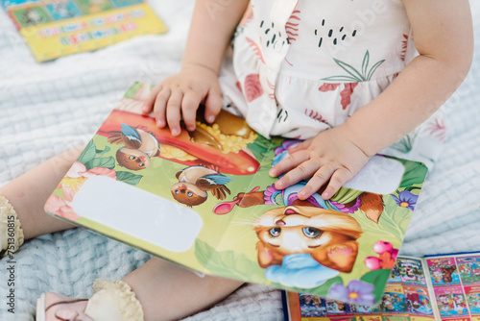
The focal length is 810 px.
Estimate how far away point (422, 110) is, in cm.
97.4
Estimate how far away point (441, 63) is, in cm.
94.7
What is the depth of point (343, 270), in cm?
86.1
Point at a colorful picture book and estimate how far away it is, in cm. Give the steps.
Pixel: (238, 204)
Edges: (71, 169), (399, 241)
Size in the image = √((399 − 71)² + (241 − 169)²) = 336 px
Physical size ≈ 38.0 cm
Distance = focal length × physical size / size in the image = 810 × 38.0 / 336 = 91.6 cm
